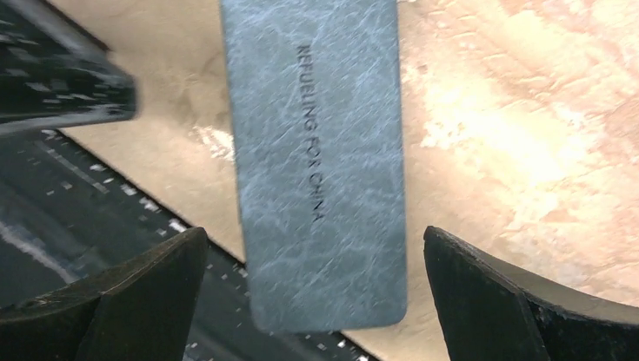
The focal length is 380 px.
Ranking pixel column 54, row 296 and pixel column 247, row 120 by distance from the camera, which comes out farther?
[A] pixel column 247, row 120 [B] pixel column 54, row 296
[A] pixel column 247, row 120
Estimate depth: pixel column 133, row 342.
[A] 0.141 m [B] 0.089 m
[B] 0.089 m
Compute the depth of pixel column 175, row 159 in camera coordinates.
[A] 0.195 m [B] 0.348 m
[A] 0.195 m
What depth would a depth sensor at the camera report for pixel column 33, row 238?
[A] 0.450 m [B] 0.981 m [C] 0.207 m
[C] 0.207 m
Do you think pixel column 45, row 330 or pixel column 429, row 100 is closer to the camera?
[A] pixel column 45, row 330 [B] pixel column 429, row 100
[A] pixel column 45, row 330
